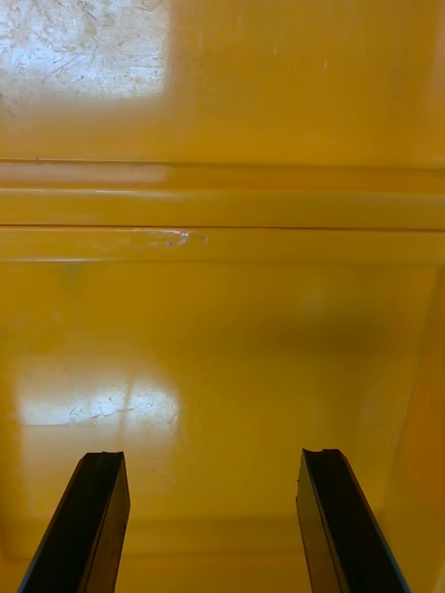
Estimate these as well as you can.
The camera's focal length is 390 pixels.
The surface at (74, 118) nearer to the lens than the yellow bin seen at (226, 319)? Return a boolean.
True

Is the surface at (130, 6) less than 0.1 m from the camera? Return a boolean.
False

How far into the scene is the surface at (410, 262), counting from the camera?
Roughly 0.165 m

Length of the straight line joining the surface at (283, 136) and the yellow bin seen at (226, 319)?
Roughly 0.110 m

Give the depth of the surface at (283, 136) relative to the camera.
Roughly 0.202 m

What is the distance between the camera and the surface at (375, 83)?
Roughly 0.195 m

